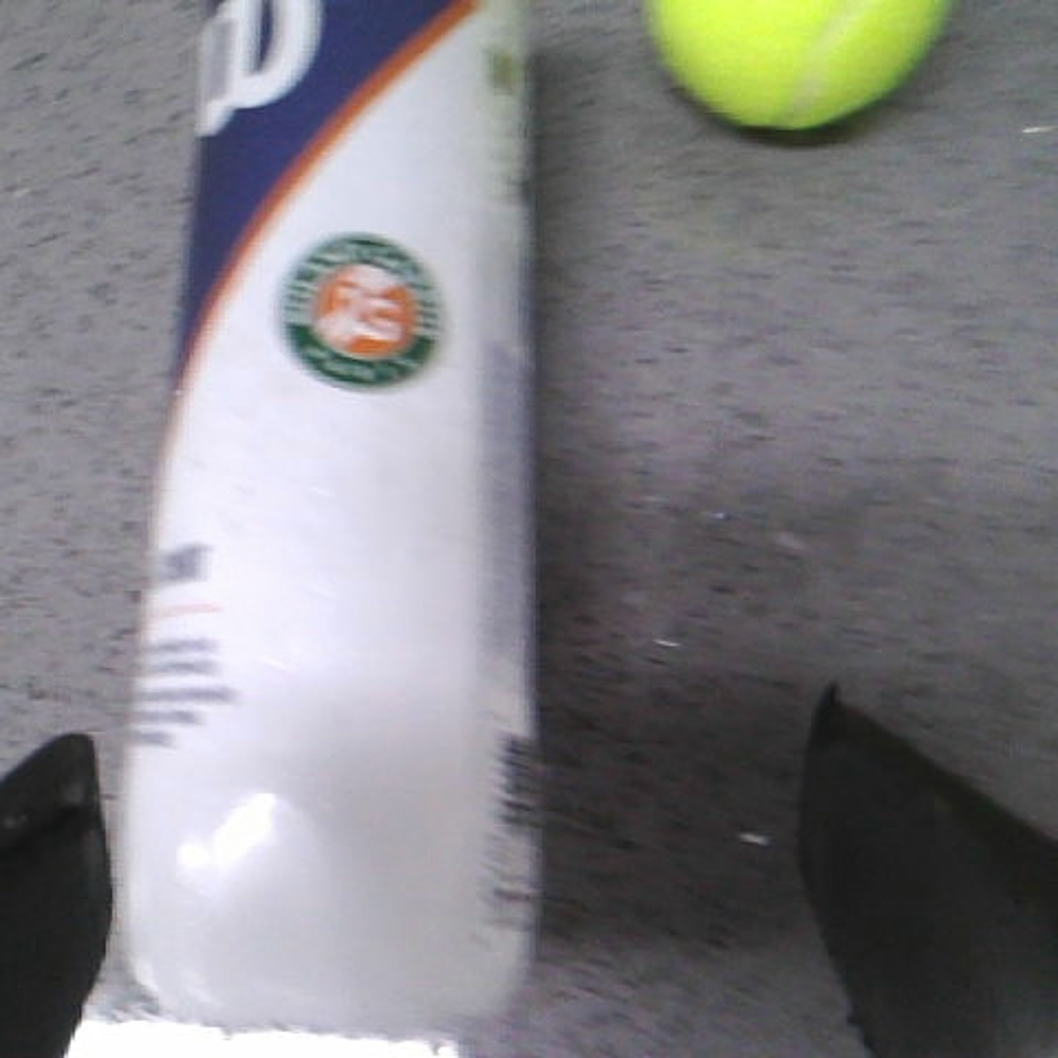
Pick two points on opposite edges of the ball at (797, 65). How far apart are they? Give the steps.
Actual size: about 5.6 cm
Endpoints: (668, 65), (915, 65)
Size in pixels = 915 - 668 = 247 px
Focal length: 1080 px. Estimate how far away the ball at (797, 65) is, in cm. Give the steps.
Distance from the camera = focal length * actual size / size in pixels = 1080 * 5.6 / 247 = 24.5 cm
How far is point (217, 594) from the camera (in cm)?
17.8
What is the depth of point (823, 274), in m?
0.27
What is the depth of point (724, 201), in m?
0.28
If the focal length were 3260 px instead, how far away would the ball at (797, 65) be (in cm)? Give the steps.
Distance from the camera = focal length * actual size / size in pixels = 3260 * 5.6 / 247 = 73.9 cm
